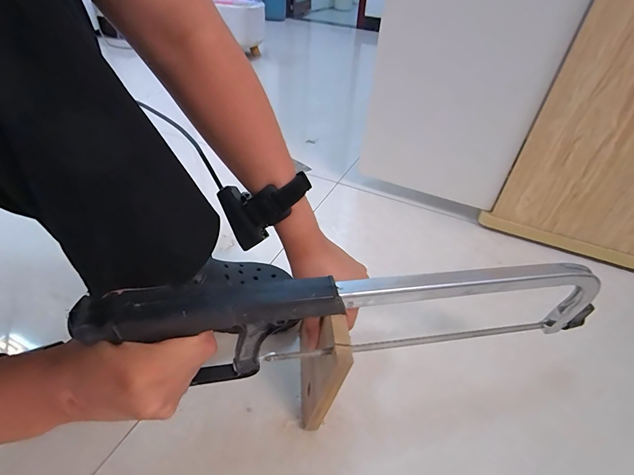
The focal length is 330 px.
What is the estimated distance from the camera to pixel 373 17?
86.91 inches

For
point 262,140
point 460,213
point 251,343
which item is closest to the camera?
point 251,343

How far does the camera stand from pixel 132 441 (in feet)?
1.175

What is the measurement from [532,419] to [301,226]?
0.374 m

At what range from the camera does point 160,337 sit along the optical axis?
0.707 feet

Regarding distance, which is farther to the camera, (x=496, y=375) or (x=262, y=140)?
(x=496, y=375)

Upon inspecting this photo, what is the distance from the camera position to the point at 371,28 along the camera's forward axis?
2326mm

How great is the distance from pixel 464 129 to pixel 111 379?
0.545 m

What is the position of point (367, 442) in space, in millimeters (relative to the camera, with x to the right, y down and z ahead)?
(58, 236, 383)

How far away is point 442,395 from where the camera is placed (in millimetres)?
429

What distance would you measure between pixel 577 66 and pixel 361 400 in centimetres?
54.3

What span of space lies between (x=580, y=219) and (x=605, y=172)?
0.091m

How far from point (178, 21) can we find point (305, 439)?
0.419 metres

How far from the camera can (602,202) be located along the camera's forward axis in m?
0.599

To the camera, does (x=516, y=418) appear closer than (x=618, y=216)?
Yes

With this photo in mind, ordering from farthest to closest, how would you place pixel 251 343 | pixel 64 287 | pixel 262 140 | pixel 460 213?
pixel 460 213 → pixel 64 287 → pixel 262 140 → pixel 251 343

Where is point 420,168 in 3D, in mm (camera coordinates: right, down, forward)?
(204, -135, 656)

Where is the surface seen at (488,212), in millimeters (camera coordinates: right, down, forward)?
(352, -51, 686)

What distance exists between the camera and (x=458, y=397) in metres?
0.428

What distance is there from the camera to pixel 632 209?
23.69 inches

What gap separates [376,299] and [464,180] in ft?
1.563

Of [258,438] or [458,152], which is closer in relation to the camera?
[258,438]

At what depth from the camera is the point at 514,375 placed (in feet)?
1.449
